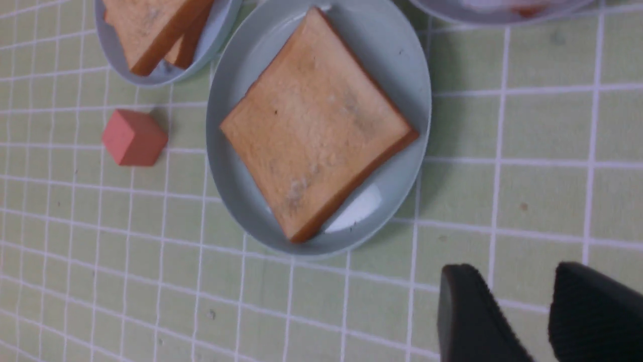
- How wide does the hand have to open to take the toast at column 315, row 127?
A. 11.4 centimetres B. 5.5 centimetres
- A.
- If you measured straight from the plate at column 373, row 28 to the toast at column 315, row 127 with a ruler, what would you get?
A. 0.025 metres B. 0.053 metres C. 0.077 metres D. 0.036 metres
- C.
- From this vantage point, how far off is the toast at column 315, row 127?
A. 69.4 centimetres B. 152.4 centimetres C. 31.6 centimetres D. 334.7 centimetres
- C.
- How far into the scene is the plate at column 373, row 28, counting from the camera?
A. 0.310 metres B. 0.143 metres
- A.
